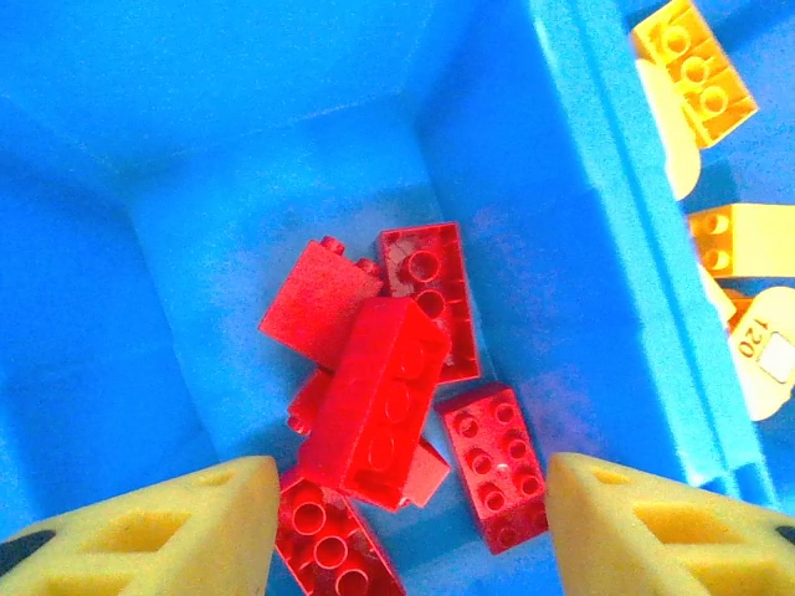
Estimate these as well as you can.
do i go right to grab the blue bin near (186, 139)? No
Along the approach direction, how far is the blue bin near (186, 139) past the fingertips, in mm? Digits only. 129
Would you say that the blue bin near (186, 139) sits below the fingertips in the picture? No
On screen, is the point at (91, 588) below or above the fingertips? Below
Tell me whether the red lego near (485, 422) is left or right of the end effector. right
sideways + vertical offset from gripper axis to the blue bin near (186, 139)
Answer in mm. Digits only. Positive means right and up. -88, 46
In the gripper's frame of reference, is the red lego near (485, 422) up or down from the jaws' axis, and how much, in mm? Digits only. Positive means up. -61
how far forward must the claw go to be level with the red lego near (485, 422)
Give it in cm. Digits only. 9.1
